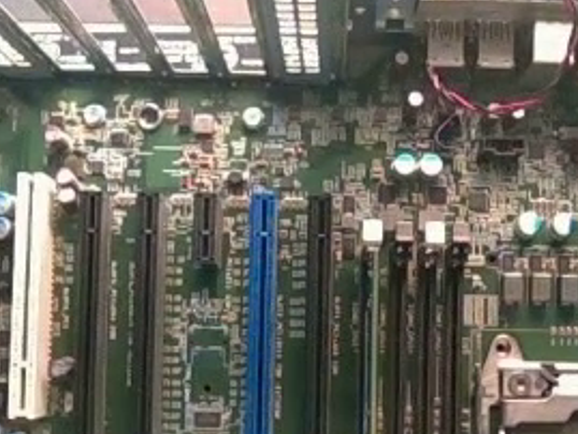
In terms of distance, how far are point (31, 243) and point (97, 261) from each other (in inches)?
0.92

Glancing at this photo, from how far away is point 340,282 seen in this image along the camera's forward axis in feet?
1.017

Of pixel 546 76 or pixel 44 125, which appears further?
pixel 44 125

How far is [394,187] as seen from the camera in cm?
31.4

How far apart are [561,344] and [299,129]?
12.5 centimetres

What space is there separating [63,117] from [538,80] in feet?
0.573

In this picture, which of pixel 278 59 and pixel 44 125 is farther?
pixel 44 125

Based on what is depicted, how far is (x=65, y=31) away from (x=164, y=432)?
0.463ft

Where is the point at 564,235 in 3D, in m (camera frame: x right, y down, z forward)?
(0.100, 0.007, 0.302)

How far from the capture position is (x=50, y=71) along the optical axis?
322 millimetres

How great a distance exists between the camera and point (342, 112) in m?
0.320

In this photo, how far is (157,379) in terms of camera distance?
0.302 m

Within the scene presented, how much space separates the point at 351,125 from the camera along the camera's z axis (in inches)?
12.55

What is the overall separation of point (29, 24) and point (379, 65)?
12.3 centimetres

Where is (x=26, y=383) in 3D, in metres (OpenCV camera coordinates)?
(-0.091, 0.058, 0.296)

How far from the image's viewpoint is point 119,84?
32.6 cm

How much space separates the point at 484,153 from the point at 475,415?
9.5 centimetres

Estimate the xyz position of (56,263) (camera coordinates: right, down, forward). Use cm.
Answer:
(-8.4, 1.7, 31.6)

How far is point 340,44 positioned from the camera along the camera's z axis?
0.923 ft

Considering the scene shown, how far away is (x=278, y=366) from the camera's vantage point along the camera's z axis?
1.005ft
